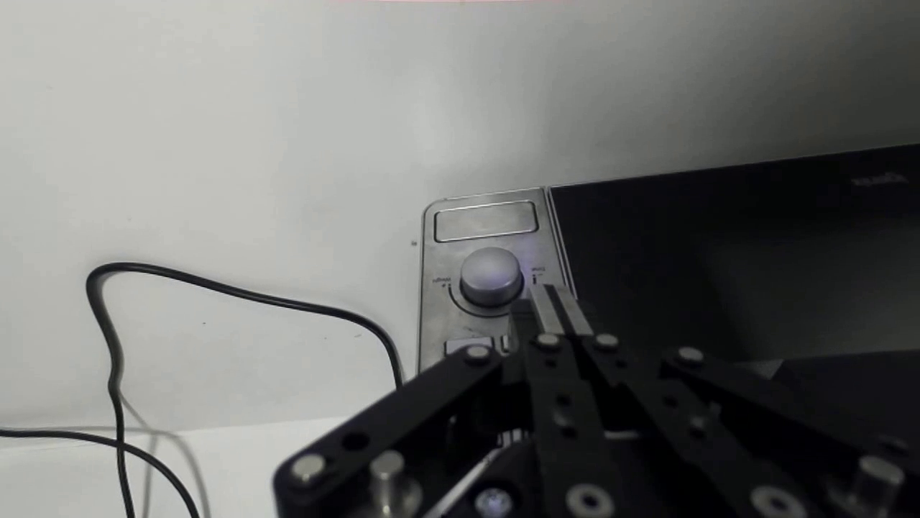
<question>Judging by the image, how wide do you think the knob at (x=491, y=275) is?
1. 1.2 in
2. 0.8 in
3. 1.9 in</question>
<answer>1. 1.2 in</answer>
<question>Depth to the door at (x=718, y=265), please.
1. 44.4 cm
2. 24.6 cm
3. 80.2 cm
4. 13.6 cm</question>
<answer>2. 24.6 cm</answer>
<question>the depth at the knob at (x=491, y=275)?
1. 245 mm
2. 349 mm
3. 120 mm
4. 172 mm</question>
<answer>1. 245 mm</answer>
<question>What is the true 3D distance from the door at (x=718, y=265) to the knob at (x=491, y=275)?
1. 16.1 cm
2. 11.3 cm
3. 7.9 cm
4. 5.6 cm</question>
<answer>2. 11.3 cm</answer>
